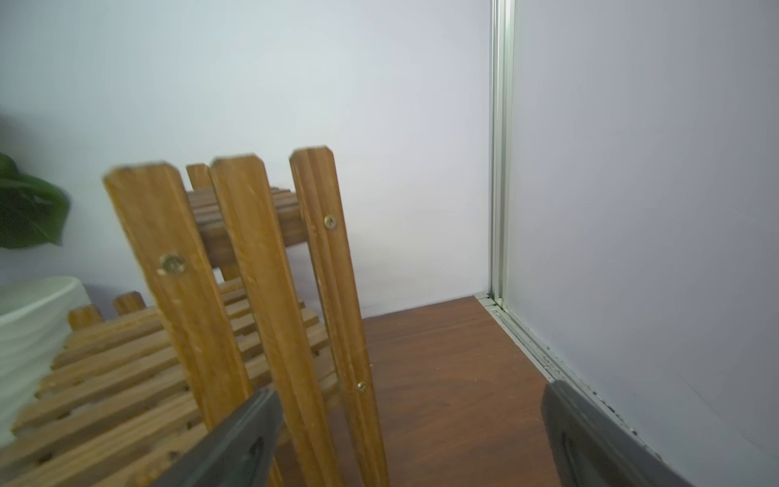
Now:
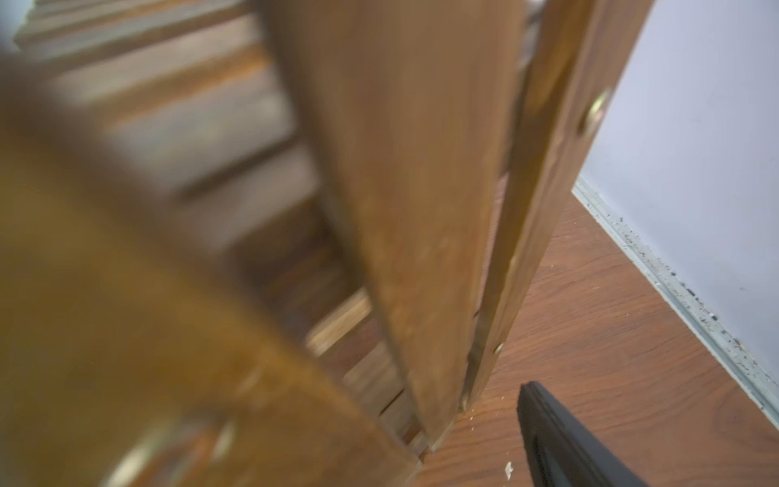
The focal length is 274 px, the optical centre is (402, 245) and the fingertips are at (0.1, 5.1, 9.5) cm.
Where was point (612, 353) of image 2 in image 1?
[522, 455]
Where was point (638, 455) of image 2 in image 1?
out of view
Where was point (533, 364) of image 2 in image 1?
[448, 468]
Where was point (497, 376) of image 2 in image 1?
[412, 481]
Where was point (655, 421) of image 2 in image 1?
out of view
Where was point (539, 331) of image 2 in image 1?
[457, 437]
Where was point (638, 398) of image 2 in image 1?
out of view
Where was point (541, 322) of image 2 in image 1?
[460, 428]
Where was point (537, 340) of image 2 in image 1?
[455, 445]
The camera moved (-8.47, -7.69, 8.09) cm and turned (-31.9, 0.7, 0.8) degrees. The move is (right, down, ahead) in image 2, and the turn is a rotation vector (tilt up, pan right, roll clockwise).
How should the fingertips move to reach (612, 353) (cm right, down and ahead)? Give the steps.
Same point in image 1: (522, 455)
Lens distortion: small
Without the rotation = (522, 455) rotated by (31.9, -0.7, -0.8) degrees = (496, 270)
Parallax in x = 496 - 612 = -116 px
Pixels from centre = 496 - 402 = 94 px
Depth = (focal length * move right - pixels from centre * move ahead) / parallax = (274 * (-8.47) - 94 * 8.09) / (-116) = (-2320.78 - 760.46) / (-116) = -3081.24 / (-116) = 26.6 cm
Right of the camera: about 20.4 cm
Down from the camera: about 9.8 cm
Offset = (right, down, depth) - fingertips = (20.4, 9.8, 26.6) - (0.1, 5.1, 9.5) = (20.3, 4.7, 17.1) cm
Is that point where the fingertips would close? no
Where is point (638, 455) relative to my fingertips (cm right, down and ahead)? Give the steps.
Same point in image 1: out of view, so can't triangulate
Estimated depth: about 21.7 cm
Right of the camera: about 18.7 cm
Down from the camera: about 15.6 cm
Offset = (right, down, depth) - fingertips = (18.7, 15.6, 21.7) - (0.1, 5.1, 9.5) = (18.6, 10.5, 12.2) cm
Is that point where the fingertips would close? no
